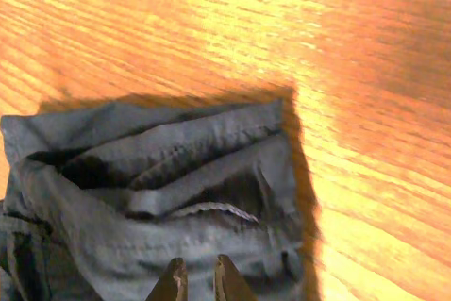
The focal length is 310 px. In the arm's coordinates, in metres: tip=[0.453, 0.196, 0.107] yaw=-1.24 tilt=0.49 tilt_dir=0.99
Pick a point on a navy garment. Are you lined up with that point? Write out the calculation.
Navy garment: at (147, 185)
Spot straight below the gripper: (247, 220)
Gap right in the picture ≈ -0.068 m
Gap up in the picture ≈ 0.018 m
Picture right, in the arm's axes = (cos(yaw), sin(yaw)) = (cos(-1.24), sin(-1.24)) = (0.325, -0.946)
Picture up, in the arm's axes = (-sin(yaw), cos(yaw)) = (0.946, 0.325)
Move = gap right · picture right + gap up · picture up = -0.068 · (0.325, -0.946) + 0.018 · (0.946, 0.325) = (-0.005, 0.070) m
Target = tip + move = (0.453, 0.196) + (-0.005, 0.070) = (0.448, 0.266) m
Distance to move = √((-0.005)² + 0.070²) = 0.070 m
Lined up (within 0.02 m)? 0.070 ≥ 0.02, so no
